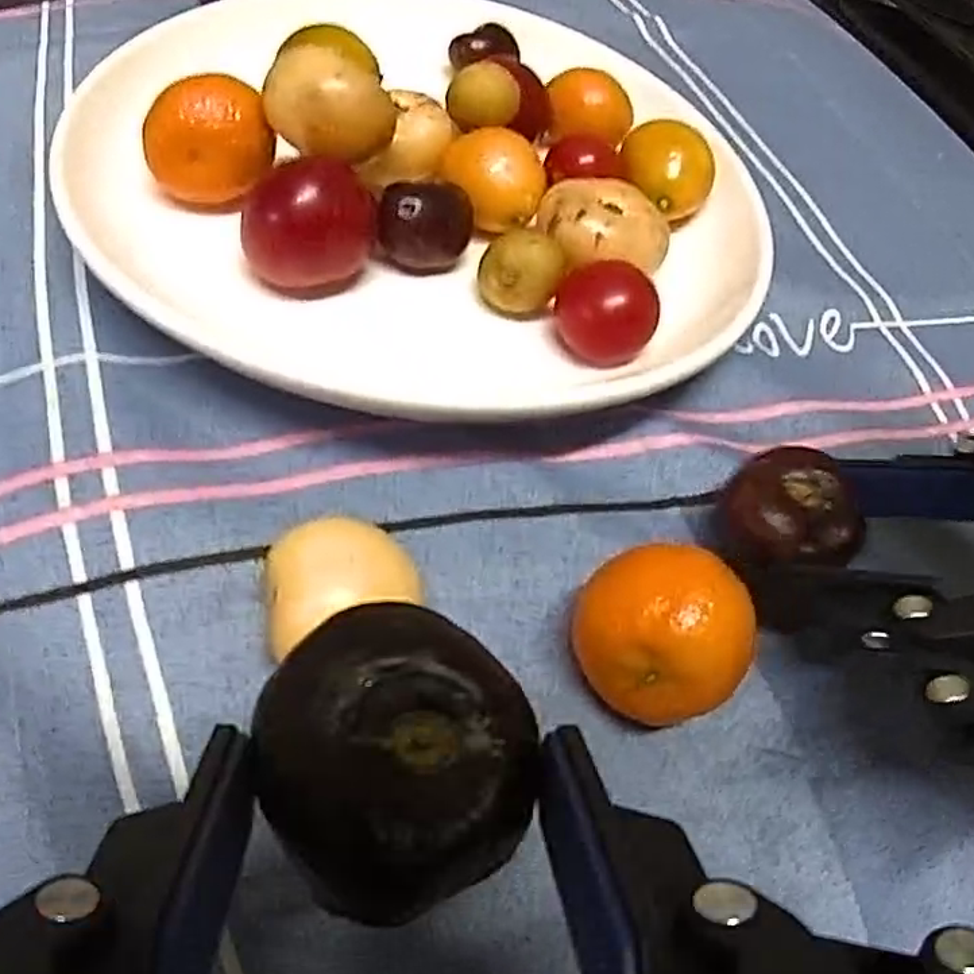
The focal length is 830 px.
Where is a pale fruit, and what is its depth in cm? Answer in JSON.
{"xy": [336, 561], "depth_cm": 18.1}
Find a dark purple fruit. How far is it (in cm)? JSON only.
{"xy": [785, 507], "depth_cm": 19.9}
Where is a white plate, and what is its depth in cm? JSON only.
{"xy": [410, 348], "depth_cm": 24.4}
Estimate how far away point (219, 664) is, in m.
0.194
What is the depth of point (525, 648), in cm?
20.7
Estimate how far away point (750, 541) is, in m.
0.203
